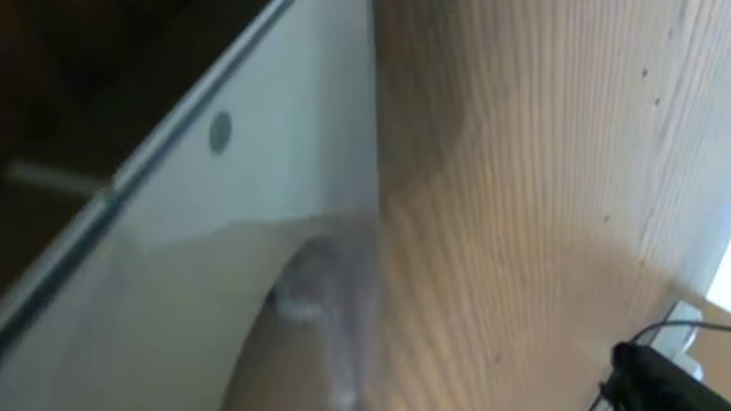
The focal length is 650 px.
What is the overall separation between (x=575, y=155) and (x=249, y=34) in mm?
153

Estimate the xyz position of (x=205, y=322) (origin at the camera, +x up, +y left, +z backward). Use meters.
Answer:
(-0.014, 0.020, -0.084)

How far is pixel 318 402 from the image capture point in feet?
0.46

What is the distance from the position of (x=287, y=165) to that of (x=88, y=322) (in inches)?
1.26

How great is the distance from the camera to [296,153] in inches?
3.42

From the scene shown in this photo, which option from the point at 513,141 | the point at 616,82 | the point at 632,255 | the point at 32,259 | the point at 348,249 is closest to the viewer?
the point at 32,259

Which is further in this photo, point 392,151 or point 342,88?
point 392,151

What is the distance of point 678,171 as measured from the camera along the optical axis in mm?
352

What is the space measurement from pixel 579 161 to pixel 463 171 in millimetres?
76

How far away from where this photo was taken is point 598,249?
291 mm

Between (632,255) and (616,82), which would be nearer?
(616,82)

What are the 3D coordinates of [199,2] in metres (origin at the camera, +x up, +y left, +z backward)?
(0.023, 0.019, -0.072)

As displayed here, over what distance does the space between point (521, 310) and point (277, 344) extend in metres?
0.15

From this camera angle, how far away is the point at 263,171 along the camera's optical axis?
0.08 m

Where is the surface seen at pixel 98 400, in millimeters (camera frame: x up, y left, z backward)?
(-21, 29, -75)

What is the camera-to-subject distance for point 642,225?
347 mm

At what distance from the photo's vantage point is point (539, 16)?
0.14 m

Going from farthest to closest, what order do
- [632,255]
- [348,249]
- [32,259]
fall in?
[632,255] > [348,249] > [32,259]

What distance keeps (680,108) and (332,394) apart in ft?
0.73

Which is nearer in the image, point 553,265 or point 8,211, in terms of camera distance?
point 8,211

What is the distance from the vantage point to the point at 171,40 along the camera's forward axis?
7.1 centimetres

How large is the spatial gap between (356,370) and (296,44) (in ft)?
0.30

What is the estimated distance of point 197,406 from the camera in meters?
0.09
